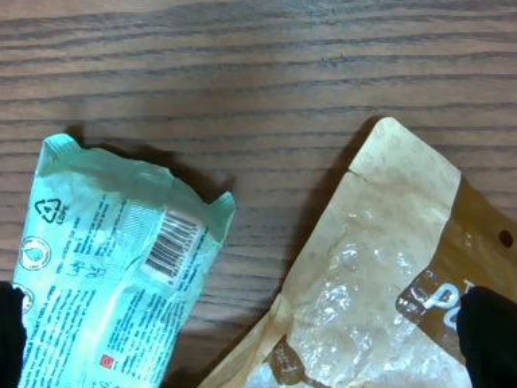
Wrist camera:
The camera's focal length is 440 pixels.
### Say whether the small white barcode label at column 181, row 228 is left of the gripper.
Yes

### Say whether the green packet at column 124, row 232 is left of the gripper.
Yes

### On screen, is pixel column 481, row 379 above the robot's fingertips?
No

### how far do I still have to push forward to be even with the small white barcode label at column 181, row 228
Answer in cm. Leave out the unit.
6.8

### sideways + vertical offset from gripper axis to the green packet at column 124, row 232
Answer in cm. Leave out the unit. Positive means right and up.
-4.8, -2.7

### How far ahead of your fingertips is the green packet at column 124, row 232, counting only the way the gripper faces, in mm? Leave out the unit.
66

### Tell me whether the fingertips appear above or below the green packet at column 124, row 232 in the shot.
Below

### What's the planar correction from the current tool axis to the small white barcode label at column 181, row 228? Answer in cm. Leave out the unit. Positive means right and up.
-2.7, -2.7

